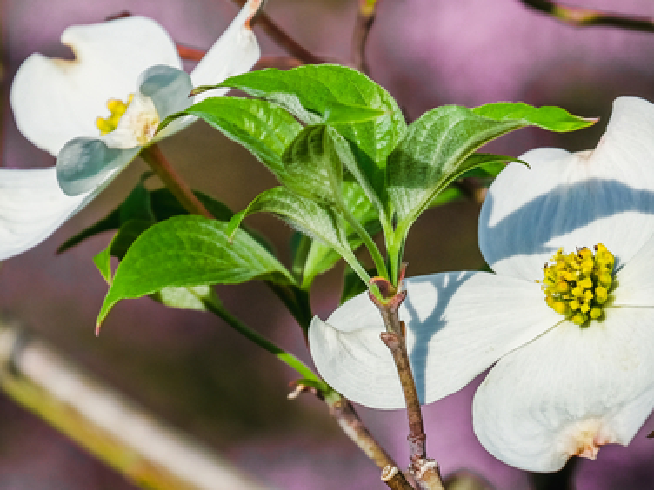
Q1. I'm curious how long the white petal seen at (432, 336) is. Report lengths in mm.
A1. 42 millimetres

